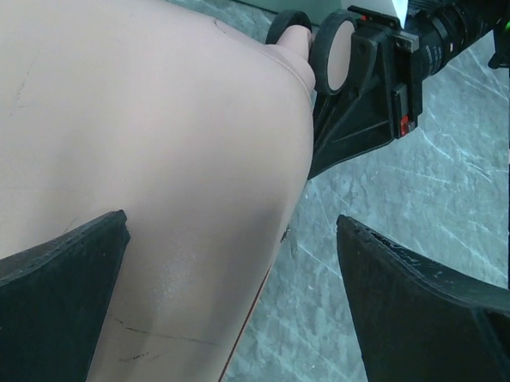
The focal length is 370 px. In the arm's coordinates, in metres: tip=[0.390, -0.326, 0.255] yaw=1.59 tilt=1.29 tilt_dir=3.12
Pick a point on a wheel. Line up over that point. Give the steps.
Wheel: pixel (291, 17)
Going straight down, the gripper lands at: (223, 237)
Error right in the image ≈ 0.041 m
Error up in the image ≈ 0.151 m
Image right, in the arm's axes = (cos(yaw), sin(yaw)) = (cos(1.59), sin(1.59)) = (-0.019, 1.000)
Image up, in the arm's axes = (-sin(yaw), cos(yaw)) = (-1.000, -0.019)
Move = error right × image right + error up × image up = 0.041 × (-0.019, 1.000) + 0.151 × (-1.000, -0.019) = (-0.152, 0.038) m
Goal = tip + move = (0.390, -0.326) + (-0.152, 0.038) = (0.238, -0.288) m
Length of the move = √((-0.152)² + 0.038²) = 0.157 m
Lined up before the move (within 0.02 m)? 0.157 ≥ 0.02, so no
